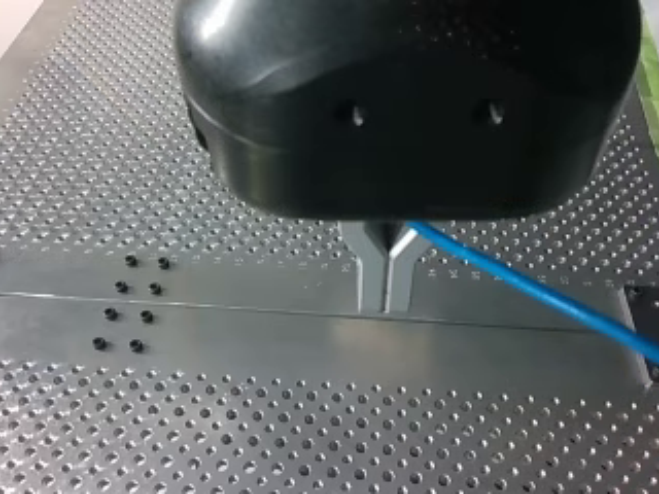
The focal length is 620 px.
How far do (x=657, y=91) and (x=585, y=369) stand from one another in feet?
1.44

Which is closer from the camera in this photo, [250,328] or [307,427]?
[307,427]

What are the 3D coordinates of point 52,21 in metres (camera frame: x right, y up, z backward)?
(-0.374, 0.304, -0.865)

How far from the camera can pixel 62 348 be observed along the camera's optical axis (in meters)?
0.52

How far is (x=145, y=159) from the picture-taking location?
676mm

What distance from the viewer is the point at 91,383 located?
0.49 meters

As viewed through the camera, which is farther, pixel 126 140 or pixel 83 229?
pixel 126 140

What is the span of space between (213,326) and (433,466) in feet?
0.70

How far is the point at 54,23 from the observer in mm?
862

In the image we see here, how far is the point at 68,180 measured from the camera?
2.144ft

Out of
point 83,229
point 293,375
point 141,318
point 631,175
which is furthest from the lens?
point 631,175

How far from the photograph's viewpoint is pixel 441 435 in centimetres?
46.6

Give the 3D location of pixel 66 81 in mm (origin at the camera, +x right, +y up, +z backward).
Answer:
(-317, 200, -771)

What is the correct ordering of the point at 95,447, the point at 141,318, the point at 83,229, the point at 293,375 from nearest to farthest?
the point at 95,447
the point at 293,375
the point at 141,318
the point at 83,229

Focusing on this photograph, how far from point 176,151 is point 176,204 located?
0.278 feet

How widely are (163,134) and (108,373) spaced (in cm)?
30.5

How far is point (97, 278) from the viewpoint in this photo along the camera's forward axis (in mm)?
566

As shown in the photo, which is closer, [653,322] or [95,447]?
[95,447]

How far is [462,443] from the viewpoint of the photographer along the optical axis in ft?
1.51

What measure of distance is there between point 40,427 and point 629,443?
1.455ft

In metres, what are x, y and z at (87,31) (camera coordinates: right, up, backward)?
(-0.321, 0.286, -0.849)

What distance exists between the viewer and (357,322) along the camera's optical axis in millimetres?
535

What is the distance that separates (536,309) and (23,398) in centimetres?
42.7
